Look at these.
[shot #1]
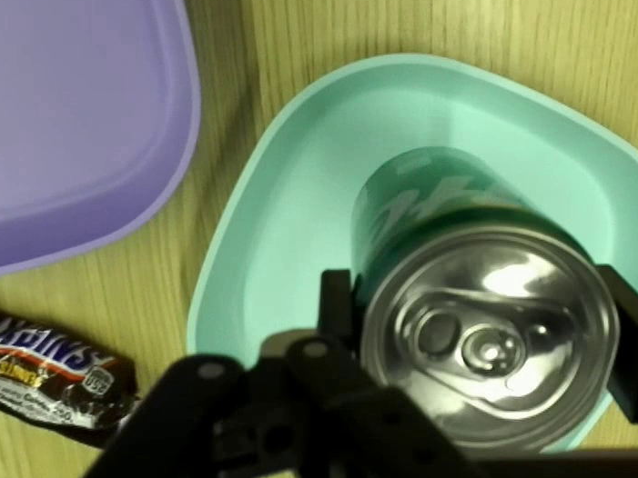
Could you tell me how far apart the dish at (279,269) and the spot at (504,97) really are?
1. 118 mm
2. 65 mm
1
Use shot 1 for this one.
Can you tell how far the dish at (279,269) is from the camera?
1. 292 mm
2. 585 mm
1
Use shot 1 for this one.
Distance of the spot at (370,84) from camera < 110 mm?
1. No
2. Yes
1
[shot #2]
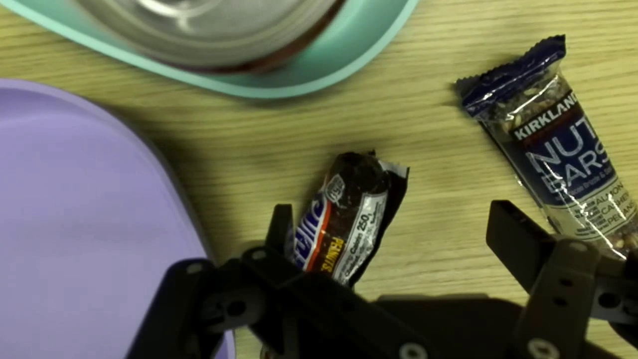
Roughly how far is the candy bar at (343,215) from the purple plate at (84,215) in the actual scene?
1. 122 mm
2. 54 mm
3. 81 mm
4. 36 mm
1
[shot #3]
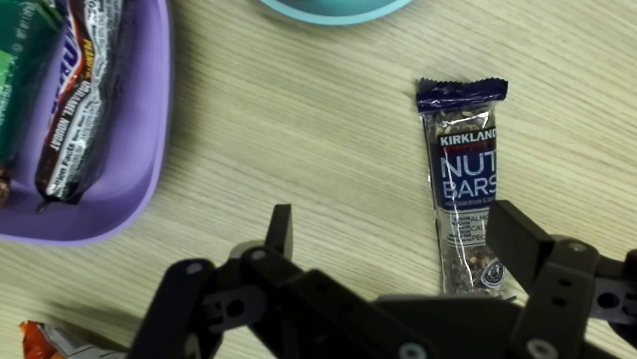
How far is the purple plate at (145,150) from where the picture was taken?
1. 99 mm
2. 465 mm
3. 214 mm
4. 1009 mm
3
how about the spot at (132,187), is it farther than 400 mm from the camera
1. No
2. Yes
1
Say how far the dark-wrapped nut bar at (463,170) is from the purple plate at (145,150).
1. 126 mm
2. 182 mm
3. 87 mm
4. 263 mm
2
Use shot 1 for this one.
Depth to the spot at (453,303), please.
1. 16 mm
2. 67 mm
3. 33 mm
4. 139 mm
4
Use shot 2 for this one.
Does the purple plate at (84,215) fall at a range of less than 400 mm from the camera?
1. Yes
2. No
1
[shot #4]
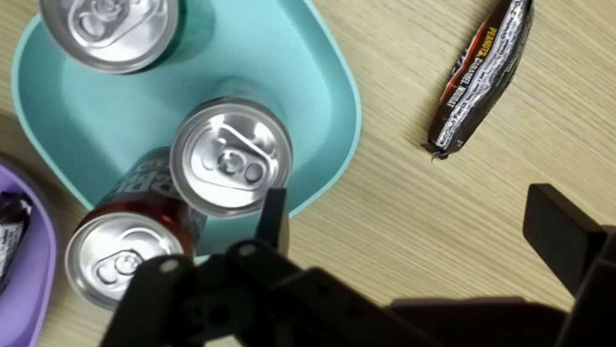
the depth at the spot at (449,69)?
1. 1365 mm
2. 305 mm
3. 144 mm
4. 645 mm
2
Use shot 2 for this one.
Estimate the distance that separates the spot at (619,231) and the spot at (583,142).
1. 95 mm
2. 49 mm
2
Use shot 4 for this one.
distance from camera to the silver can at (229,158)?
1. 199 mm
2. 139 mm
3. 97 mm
1
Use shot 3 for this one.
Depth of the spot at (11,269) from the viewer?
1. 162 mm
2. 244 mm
2
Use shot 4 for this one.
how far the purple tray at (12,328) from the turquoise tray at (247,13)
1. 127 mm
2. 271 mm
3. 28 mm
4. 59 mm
2
